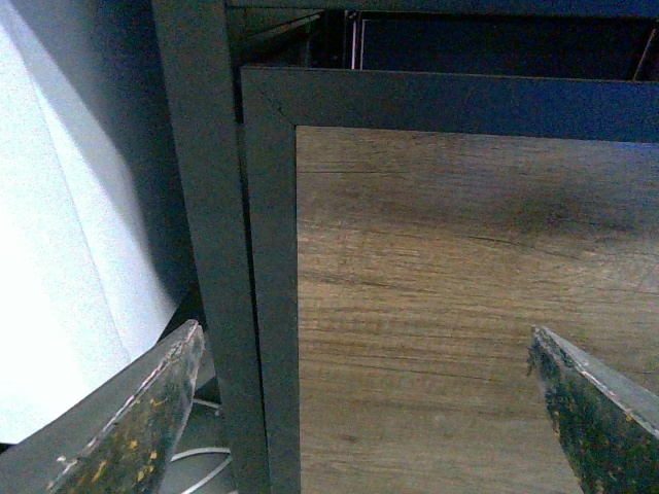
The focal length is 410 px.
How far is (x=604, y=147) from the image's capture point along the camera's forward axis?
0.227 meters

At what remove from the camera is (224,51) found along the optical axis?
0.207 metres

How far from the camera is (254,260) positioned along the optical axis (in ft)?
0.912

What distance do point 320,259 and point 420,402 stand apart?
0.165 m

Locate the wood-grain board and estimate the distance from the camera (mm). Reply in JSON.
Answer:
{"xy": [462, 310], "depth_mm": 292}

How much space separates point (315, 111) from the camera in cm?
21.5

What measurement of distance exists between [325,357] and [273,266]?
97mm

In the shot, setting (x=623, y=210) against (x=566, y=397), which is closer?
(x=566, y=397)

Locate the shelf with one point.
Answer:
(217, 205)

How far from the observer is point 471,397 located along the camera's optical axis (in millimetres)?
338

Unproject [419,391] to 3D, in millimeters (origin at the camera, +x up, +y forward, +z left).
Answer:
(-117, 341, -76)

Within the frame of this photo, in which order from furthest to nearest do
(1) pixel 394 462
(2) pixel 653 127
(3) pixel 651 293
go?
(1) pixel 394 462
(3) pixel 651 293
(2) pixel 653 127

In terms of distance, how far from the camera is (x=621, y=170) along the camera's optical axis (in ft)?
0.762

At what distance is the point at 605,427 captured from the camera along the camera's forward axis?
0.076 metres

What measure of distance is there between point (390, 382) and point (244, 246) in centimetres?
16.8

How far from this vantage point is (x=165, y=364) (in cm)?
8.1

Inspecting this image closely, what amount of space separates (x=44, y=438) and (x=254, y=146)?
0.189 meters

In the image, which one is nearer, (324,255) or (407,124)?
(407,124)

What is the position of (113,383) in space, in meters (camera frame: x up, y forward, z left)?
(-0.024, 0.075, 0.040)
